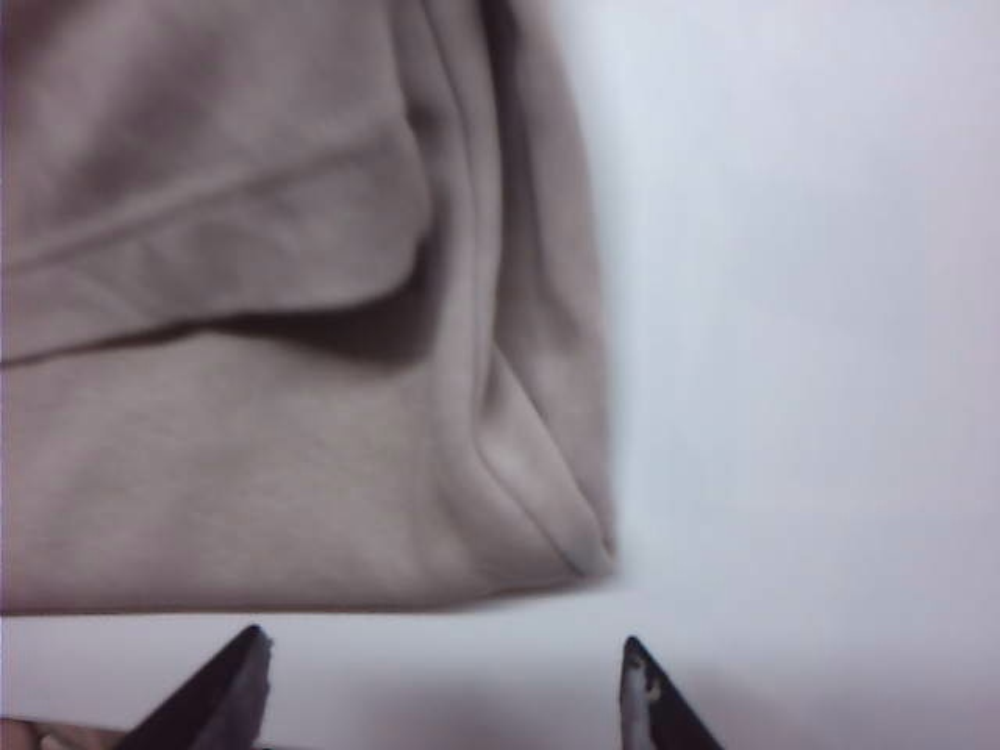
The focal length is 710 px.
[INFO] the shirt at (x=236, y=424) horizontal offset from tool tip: left by 5 centimeters
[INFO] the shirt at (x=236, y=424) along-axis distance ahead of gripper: 6 centimeters
